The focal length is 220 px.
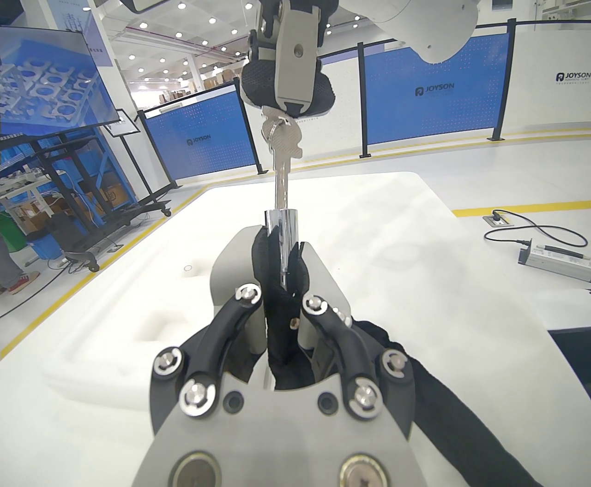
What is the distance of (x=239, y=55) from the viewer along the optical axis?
447.2 centimetres

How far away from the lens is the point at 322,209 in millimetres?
459

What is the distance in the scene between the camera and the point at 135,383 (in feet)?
0.522

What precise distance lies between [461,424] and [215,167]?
144.33 inches

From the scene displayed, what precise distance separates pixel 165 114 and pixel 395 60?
2.946 m

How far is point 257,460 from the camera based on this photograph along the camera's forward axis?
0.048m

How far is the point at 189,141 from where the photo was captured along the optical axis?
319.1 centimetres

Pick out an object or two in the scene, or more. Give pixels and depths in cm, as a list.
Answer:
- silver key (281, 157): 12.6 cm
- chrome cylinder (281, 222): 12.2 cm

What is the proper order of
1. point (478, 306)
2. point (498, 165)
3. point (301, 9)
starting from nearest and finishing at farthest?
point (301, 9)
point (478, 306)
point (498, 165)

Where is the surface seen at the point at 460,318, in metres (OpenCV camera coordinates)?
(0.169, 0.067, 0.202)

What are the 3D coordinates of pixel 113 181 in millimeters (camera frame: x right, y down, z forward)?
(-2102, -827, 2662)

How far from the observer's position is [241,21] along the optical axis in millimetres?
4003

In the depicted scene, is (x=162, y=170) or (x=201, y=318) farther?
(x=162, y=170)

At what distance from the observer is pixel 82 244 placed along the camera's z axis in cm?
184.5

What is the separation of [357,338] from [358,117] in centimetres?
309.8

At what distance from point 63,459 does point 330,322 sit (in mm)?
248

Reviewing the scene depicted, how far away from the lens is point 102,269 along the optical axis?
1753 millimetres

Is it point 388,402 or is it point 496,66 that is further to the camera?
point 496,66
